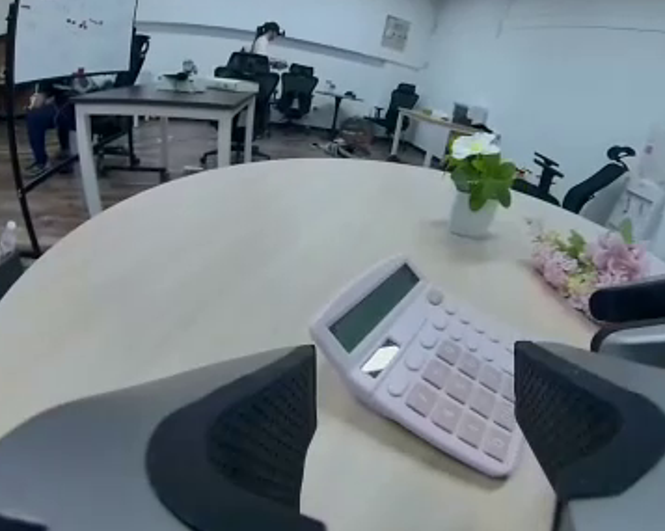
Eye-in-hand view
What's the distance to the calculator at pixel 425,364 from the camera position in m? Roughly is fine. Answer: Somewhere near 0.2m.
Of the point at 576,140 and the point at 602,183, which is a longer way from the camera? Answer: I think the point at 576,140.
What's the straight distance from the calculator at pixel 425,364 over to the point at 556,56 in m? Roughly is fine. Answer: Somewhere around 3.6m.
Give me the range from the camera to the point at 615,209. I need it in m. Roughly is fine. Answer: I'd estimate 1.5m.
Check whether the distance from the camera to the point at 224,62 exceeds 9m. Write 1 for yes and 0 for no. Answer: 0
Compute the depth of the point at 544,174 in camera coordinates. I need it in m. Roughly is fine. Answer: The point at 544,174 sits about 1.8m away.
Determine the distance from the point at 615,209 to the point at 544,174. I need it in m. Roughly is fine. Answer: They're about 0.7m apart.
